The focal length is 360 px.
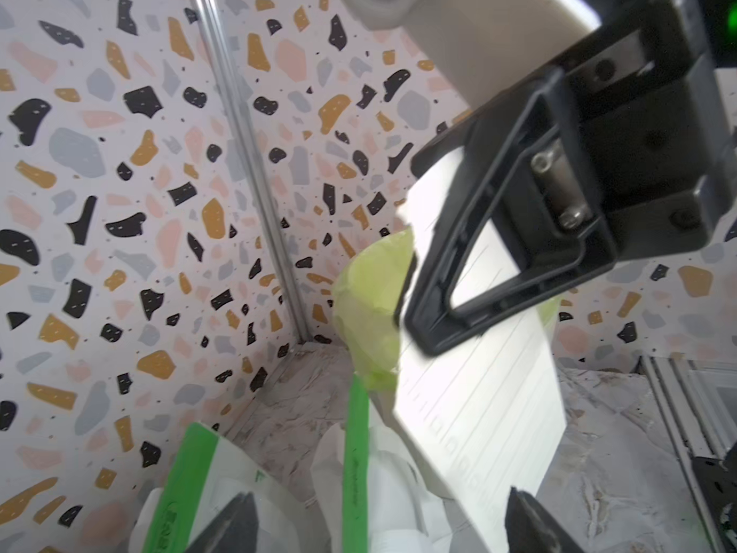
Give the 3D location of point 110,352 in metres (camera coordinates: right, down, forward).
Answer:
(-0.348, 0.098, 0.495)

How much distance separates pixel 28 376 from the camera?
1.352 feet

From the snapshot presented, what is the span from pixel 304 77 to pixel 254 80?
3.95 inches

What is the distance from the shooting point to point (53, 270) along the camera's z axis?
1.447ft

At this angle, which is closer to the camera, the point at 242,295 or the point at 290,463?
the point at 290,463

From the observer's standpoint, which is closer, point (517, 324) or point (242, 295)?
point (517, 324)

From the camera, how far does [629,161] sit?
4.63 inches

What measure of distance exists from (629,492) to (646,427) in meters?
0.123

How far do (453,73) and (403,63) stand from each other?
518 millimetres

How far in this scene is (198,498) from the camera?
28.7 cm

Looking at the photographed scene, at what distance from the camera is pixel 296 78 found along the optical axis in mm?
669

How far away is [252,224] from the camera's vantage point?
29.59 inches

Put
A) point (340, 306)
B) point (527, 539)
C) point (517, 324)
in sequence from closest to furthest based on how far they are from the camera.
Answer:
point (527, 539)
point (517, 324)
point (340, 306)

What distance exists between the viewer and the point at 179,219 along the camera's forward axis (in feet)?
1.971

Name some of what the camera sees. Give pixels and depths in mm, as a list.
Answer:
- receipt [482,417]: 123 mm

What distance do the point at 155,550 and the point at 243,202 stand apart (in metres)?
0.587

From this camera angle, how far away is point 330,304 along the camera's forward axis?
2.812ft

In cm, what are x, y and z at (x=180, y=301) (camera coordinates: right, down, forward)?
(-30.4, 4.2, 59.5)
